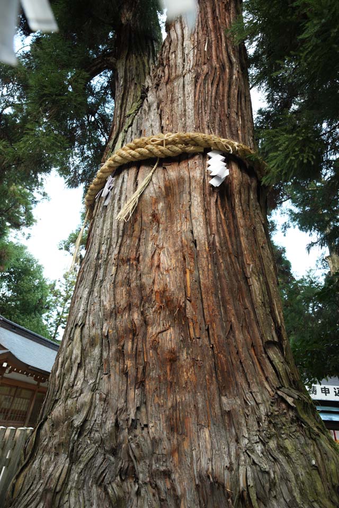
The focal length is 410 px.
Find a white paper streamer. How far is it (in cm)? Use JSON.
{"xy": [217, 167], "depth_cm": 340.8}
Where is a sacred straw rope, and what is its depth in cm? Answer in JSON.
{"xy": [160, 151], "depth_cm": 351.4}
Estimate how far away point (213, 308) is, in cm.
294.4
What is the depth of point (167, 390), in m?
2.72
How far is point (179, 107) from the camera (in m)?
4.03
